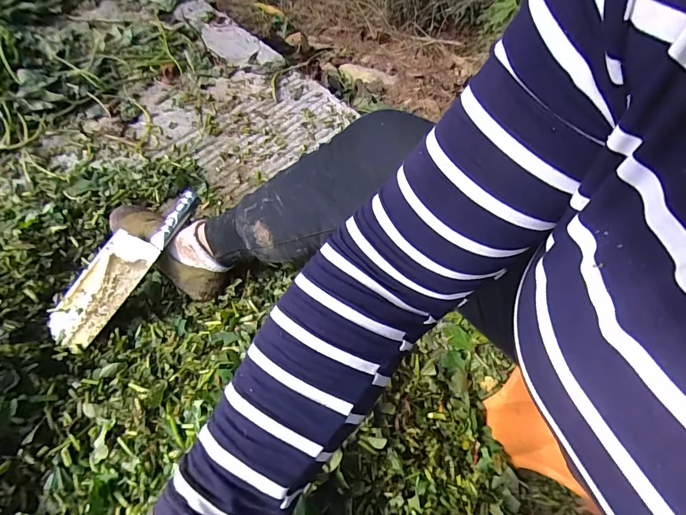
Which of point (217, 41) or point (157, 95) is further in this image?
point (217, 41)

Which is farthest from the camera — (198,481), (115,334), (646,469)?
(115,334)

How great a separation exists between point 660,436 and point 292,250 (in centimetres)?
44.3

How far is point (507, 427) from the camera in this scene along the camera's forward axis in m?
0.557

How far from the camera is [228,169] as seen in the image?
83.3 cm

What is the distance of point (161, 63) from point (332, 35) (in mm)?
689

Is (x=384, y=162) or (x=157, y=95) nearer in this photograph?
(x=384, y=162)

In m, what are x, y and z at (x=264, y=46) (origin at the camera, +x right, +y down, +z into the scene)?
(-0.210, -0.563, 1.025)

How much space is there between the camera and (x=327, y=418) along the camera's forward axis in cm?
23.7

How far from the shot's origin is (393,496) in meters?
0.514

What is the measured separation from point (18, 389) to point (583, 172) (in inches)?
25.77

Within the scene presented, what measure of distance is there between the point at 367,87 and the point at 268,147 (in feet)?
1.345

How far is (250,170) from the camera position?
83.8 cm

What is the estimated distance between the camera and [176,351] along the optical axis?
579 mm

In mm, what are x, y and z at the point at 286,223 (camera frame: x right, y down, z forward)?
(-77, -46, 519)

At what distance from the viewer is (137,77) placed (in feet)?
3.015

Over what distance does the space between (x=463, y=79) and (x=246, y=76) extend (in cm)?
80.6

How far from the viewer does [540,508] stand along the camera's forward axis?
0.560m

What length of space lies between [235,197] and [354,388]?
0.647 metres

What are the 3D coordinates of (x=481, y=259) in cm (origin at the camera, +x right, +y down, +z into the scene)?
(7.9, 0.1, 22.0)

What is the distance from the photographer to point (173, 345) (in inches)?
23.29

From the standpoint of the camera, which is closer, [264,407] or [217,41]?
[264,407]

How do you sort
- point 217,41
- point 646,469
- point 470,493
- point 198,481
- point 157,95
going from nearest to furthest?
point 646,469, point 198,481, point 470,493, point 157,95, point 217,41
